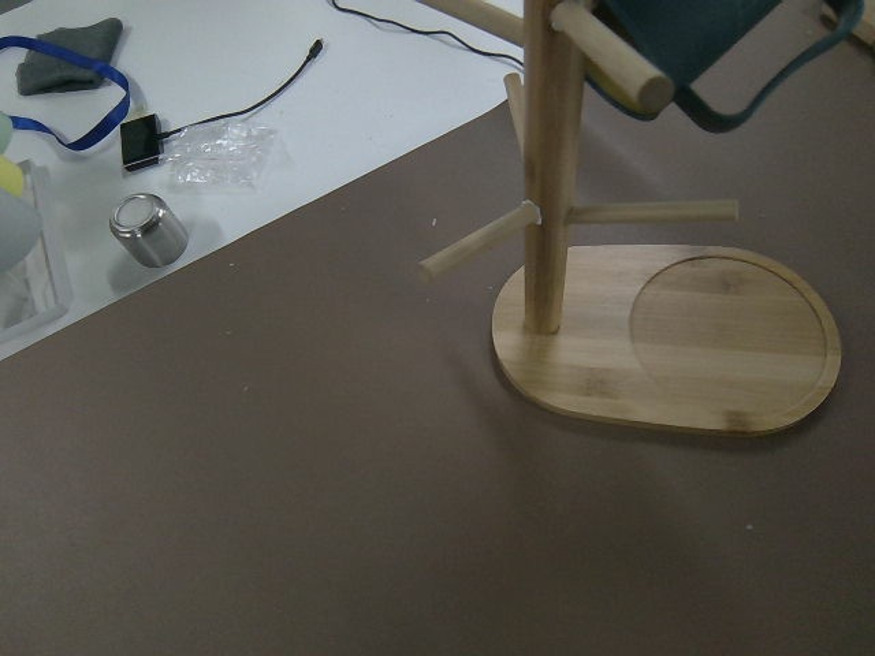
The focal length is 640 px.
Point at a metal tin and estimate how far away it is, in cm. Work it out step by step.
Location: (148, 228)
Edges: (126, 250), (172, 211)
Size in the image = √((172 − 126)² + (250 − 211)²) = 60 px
Actual size ≈ 5.7 cm
Depth = focal length × actual size / size in the image = 640 × 5.7 / 60 = 60.8 cm
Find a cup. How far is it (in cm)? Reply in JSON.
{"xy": [684, 41], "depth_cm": 23.6}
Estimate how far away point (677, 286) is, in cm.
43.4
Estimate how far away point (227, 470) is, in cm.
41.4
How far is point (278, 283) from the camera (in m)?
0.482
